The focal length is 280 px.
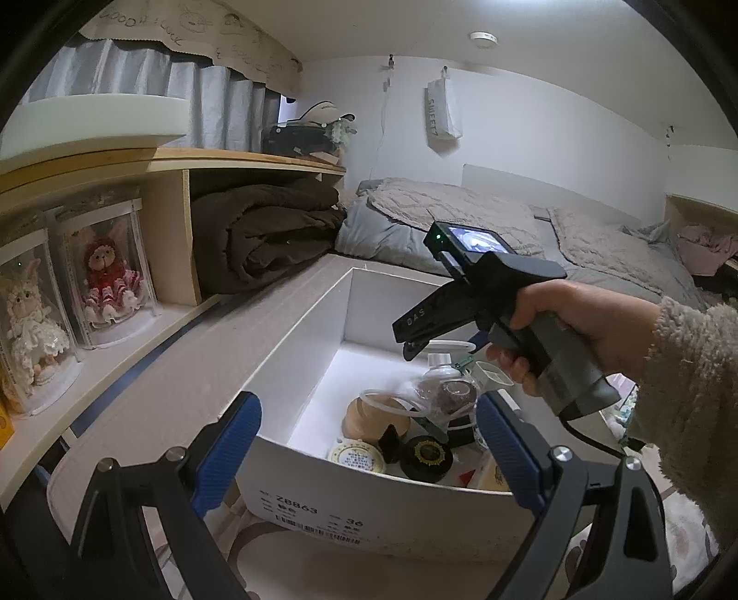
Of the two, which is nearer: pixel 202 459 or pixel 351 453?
pixel 202 459

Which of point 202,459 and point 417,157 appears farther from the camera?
point 417,157

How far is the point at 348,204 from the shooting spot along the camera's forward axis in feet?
2.997

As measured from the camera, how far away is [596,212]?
3.422ft

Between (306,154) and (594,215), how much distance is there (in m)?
1.448

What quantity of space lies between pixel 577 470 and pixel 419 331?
0.648 feet

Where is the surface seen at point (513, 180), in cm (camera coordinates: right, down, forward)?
(69.8, -64.9, 110.3)

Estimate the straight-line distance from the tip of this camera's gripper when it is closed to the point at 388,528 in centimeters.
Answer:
9.0

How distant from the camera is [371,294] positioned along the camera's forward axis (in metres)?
0.399

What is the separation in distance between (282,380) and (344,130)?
116.4 cm

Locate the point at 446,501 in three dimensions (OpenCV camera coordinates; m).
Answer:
(0.038, 0.088, 0.111)

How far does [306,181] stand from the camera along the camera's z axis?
0.816m

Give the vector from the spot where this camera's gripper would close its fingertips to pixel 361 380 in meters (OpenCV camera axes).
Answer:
(-0.005, 0.045, 0.224)

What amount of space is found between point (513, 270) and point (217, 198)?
0.497m

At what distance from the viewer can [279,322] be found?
19.21 inches

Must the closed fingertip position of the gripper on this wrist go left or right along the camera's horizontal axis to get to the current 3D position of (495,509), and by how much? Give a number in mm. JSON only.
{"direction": "right", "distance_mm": 66}

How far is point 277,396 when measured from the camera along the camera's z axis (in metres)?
0.204

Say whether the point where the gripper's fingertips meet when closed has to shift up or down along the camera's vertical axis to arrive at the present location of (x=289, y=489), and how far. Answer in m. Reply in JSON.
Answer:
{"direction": "down", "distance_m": 0.059}

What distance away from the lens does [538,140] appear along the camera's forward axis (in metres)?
0.983

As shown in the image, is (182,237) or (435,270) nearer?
(182,237)

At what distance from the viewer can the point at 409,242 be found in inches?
34.45

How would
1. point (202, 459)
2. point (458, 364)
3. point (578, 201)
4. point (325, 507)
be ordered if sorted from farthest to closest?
point (578, 201)
point (458, 364)
point (325, 507)
point (202, 459)

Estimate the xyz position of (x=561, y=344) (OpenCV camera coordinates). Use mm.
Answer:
(124, 17, 149)

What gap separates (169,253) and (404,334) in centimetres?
43.6

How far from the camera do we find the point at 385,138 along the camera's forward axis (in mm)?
1144

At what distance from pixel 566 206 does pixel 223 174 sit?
145.4 centimetres

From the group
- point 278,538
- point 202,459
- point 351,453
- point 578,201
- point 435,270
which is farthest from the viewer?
point 578,201
